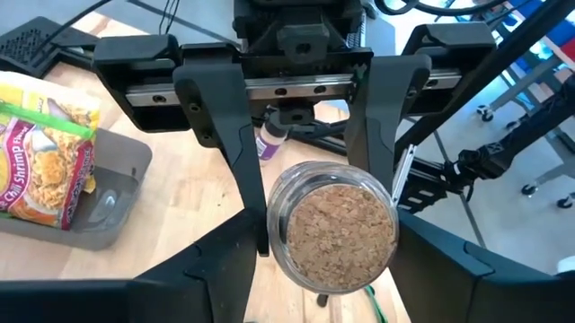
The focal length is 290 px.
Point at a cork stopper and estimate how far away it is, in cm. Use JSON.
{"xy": [340, 235], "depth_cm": 8.1}
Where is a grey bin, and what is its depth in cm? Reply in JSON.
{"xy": [118, 194], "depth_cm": 42.8}
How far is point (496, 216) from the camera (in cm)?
246.0
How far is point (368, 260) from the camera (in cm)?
8.2
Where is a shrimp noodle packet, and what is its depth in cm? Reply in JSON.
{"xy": [45, 147], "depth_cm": 32.1}
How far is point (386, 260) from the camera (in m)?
0.083
